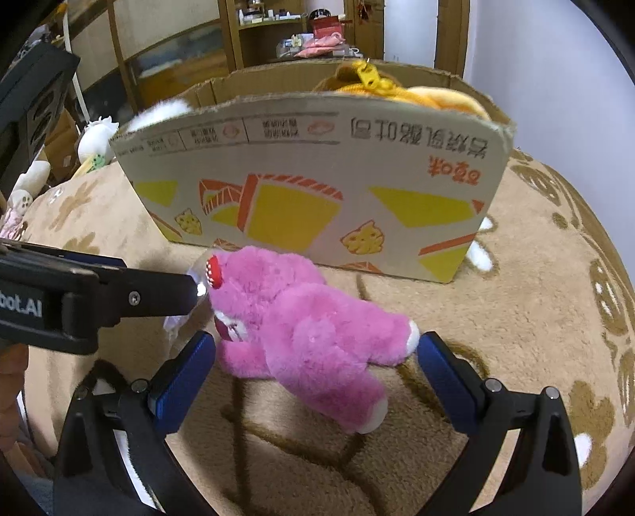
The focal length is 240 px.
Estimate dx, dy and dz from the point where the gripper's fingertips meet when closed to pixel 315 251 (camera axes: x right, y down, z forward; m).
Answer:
(-0.002, -0.044, 0.027)

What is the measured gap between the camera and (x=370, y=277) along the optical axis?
0.16m

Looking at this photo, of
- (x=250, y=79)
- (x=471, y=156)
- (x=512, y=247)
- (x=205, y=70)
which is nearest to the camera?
(x=471, y=156)

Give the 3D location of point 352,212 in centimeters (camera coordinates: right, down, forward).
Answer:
(1.8, -2.6, 12.1)

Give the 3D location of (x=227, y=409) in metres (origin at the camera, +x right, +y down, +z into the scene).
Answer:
(-0.050, 0.081, 0.113)

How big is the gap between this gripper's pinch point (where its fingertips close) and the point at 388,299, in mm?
49

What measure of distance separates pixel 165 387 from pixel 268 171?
10.3 centimetres

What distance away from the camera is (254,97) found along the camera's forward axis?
81 mm

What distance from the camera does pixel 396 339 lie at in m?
0.11

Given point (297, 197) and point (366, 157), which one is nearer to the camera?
point (366, 157)

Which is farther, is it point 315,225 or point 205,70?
point 205,70

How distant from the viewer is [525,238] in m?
0.16

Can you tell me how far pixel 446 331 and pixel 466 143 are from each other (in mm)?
104

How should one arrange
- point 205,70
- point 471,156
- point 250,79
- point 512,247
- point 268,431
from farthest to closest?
1. point 205,70
2. point 250,79
3. point 512,247
4. point 268,431
5. point 471,156

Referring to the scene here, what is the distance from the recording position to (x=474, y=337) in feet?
0.40

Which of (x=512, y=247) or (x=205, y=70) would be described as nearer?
(x=512, y=247)

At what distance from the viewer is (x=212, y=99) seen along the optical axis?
20.4cm

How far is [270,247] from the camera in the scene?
163 mm

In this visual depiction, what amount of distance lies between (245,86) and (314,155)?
179 mm

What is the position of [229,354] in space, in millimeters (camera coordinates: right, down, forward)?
(-46, 47, 117)

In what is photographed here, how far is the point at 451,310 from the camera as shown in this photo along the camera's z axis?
13.6 cm

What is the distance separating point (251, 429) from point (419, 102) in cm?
17.2

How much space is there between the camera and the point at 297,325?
97 mm

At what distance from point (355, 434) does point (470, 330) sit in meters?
0.09

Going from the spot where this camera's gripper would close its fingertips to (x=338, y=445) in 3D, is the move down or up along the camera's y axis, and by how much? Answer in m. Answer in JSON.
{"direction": "down", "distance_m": 0.055}

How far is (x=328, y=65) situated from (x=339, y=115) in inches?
5.83

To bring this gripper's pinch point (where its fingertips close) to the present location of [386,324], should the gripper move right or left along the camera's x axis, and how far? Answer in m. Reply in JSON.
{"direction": "right", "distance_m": 0.031}
